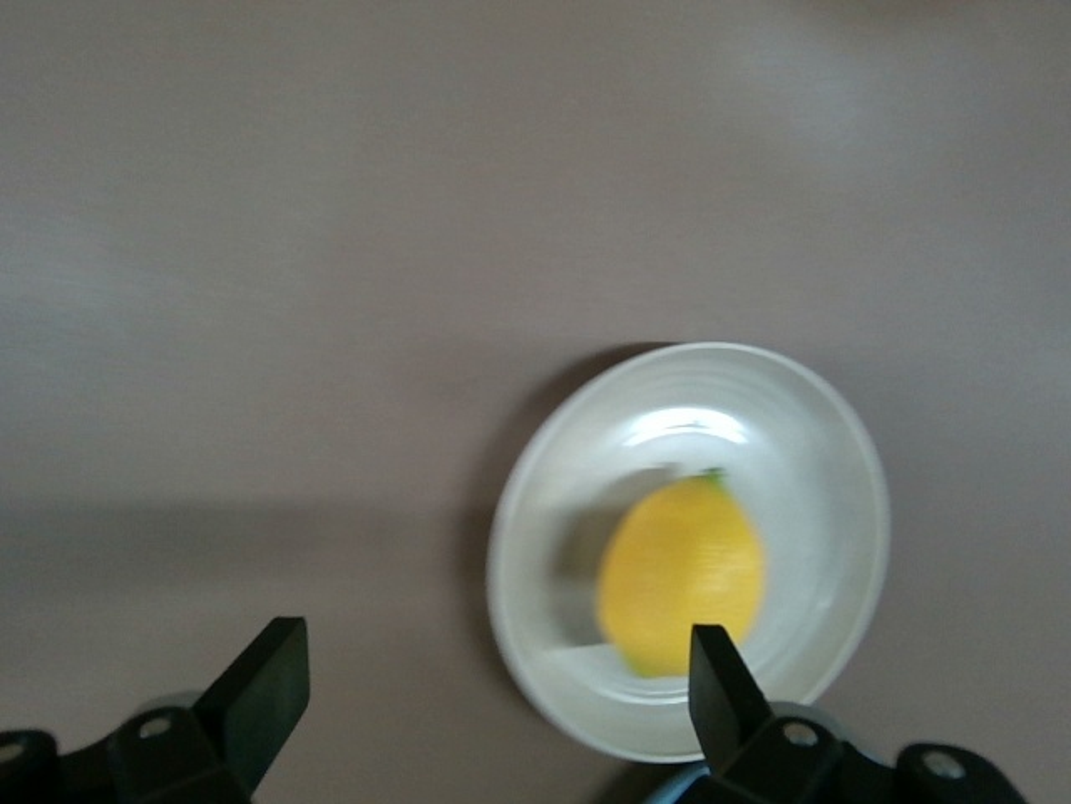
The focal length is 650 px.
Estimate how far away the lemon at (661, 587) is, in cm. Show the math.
True size ≈ 7.5 cm
Edge pixels: (599, 622), (755, 534)
Size in pixels = sqrt((755 - 599)^2 + (622 - 534)^2) = 179 px
Distance = focal length * true size / size in pixels = 650 * 7.5 / 179 = 27.2 cm
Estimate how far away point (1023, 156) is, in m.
0.344
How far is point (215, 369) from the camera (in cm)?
25.7
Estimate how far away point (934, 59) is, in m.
0.325
